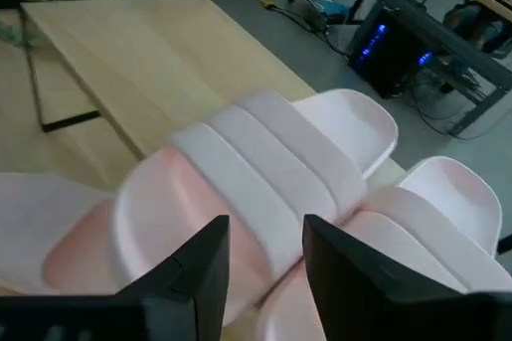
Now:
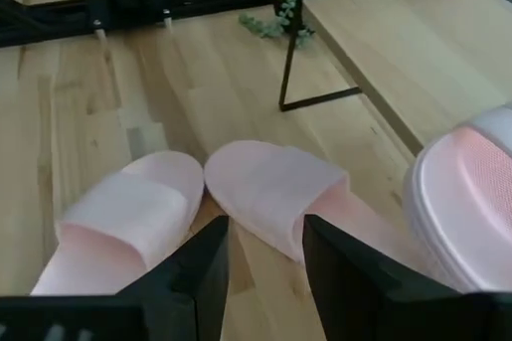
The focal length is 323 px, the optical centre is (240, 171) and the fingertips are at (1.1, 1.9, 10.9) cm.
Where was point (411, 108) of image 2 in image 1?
[139, 122]
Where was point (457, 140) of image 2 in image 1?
[170, 159]
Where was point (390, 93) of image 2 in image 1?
[116, 106]
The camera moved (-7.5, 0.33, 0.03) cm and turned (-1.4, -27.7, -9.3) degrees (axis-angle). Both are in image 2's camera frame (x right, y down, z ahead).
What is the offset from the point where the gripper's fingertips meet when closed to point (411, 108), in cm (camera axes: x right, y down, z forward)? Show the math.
Match in image 1: (139, 122)
Lens distortion: small
Without the rotation = (139, 122) rotated by (1.4, 27.7, 9.3) degrees = (308, 112)
Parallax in x = 308 - 411 = -103 px
Pixels from centre = 308 - 240 = 68 px
Depth = (focal length × move right - pixels from centre × move ahead) / parallax = (323 × (-7.5) - 68 × 0.03) / (-103) = (-2422.5 - 2.04) / (-103) = -2424.54 / (-103) = 23.5 cm
Right of the camera = (x - centre x) × depth / focal length = (411 - 240) × 23.5 / 323 = 12.4 cm
Down from the camera = (y - centre y) × depth / focal length = (108 - 171) × 23.5 / 323 = -4.6 cm
From the fingertips = (right, down, depth) - fingertips = (12.4, -4.6, 23.5) - (1.1, 1.9, 10.9) = (11.3, -6.5, 12.6) cm
Is that point where the fingertips would close? no
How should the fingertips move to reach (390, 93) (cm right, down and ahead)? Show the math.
Match in image 1: (116, 106)
Lens distortion: small
Without the rotation = (116, 106) rotated by (1.4, 27.7, 9.3) degrees = (289, 95)
Parallax in x = 289 - 390 = -101 px
Pixels from centre = 289 - 240 = 49 px
Depth = (focal length × move right - pixels from centre × move ahead) / parallax = (323 × (-7.5) - 49 × 0.03) / (-101) = (-2422.5 - 1.47) / (-101) = -2423.97 / (-101) = 24.0 cm
Right of the camera = (x - centre x) × depth / focal length = (390 - 240) × 24.0 / 323 = 11.1 cm
Down from the camera = (y - centre y) × depth / focal length = (93 - 171) × 24.0 / 323 = -5.8 cm
From the fingertips = (right, down, depth) - fingertips = (11.1, -5.8, 24.0) - (1.1, 1.9, 10.9) = (10.0, -7.7, 13.1) cm
Is that point where the fingertips would close? no
